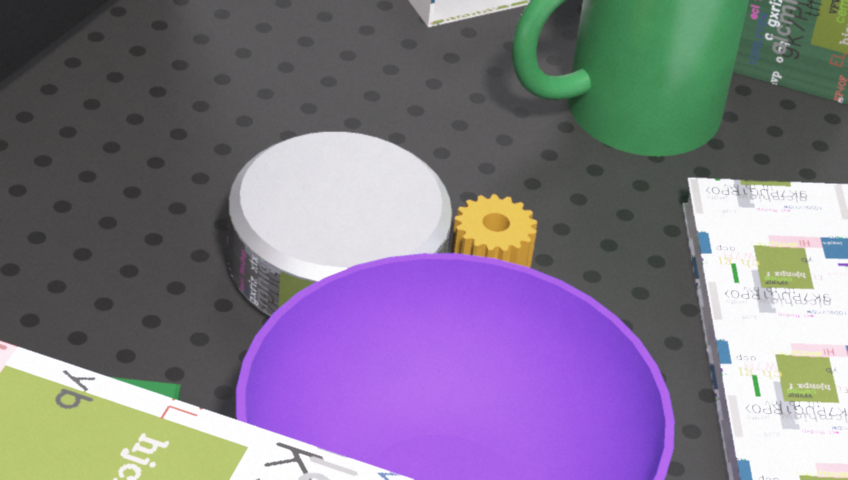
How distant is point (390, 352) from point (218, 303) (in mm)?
78

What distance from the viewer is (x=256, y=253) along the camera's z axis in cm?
83.2

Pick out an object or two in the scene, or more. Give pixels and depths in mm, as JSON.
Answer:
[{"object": "gear", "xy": [495, 230], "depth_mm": 885}]

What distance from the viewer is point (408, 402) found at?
816 mm

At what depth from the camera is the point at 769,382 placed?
2.718 feet

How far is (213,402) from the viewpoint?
81.8 cm

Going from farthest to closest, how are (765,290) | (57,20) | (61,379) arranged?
(57,20), (765,290), (61,379)

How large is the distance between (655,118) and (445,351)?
6.47 inches

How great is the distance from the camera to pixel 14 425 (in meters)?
0.53

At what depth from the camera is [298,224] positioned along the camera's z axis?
84.0 cm

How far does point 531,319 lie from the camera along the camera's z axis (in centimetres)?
81.4

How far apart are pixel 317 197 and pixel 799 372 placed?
7.57 inches

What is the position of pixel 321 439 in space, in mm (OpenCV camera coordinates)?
(-36, 71, 796)

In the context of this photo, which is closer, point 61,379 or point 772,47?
point 61,379

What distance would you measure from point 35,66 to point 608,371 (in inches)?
11.82

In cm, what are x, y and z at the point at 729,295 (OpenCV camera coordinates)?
(11.7, 2.1, 86.1)

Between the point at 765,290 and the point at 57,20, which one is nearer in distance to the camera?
the point at 765,290

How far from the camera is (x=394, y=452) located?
0.80 metres
